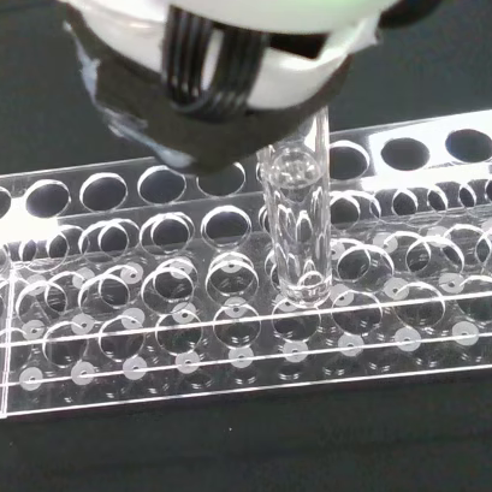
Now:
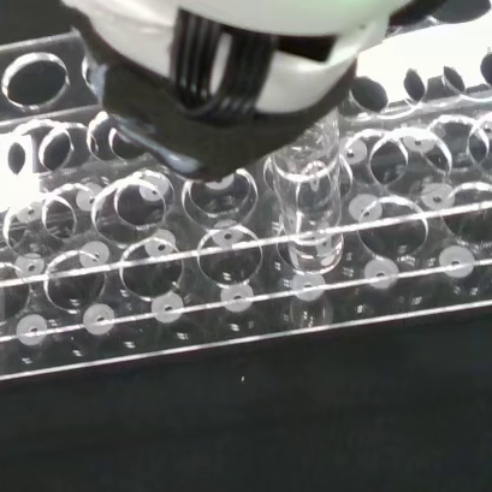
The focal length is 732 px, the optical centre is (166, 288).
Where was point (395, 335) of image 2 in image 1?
[360, 392]
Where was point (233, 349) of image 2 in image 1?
[236, 396]
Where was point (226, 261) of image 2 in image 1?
[234, 328]
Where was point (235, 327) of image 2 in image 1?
[239, 380]
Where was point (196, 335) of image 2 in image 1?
[209, 384]
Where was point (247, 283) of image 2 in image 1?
[249, 346]
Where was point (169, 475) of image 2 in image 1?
[182, 490]
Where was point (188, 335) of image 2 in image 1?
[202, 383]
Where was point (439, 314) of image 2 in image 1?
[394, 378]
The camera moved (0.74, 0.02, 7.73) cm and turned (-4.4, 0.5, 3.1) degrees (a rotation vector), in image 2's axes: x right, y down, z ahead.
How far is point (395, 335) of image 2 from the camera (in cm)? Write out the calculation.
Match in image 1: (360, 392)
Lens distortion: small
Without the rotation = (360, 392) rotated by (4.4, -0.5, -3.1) degrees = (356, 325)
Disparity in x = 356 − 395 = -39 px
Pixels from centre = 356 − 166 = 190 px
Depth = (focal length × move right − pixels from centre × move ahead) ÷ disparity = (732 × 0.74 − 190 × 7.73) ÷ (-39) = (541.68 − 1468.7) ÷ (-39) = -927.02 ÷ (-39) = 23.8 cm
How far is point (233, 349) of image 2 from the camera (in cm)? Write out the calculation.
Match in image 1: (236, 396)
Lens distortion: small
Without the rotation = (236, 396) rotated by (4.4, -0.5, -3.1) degrees = (233, 335)
Disparity in y = 335 − 349 = -14 px
Pixels from centre = 335 − 288 = 47 px
Depth = (focal length × move down − pixels from centre × move ahead) ÷ disparity = (732 × 0.02 − 47 × 7.73) ÷ (-14) = (14.64 − 363.31) ÷ (-14) = -348.67 ÷ (-14) = 24.9 cm
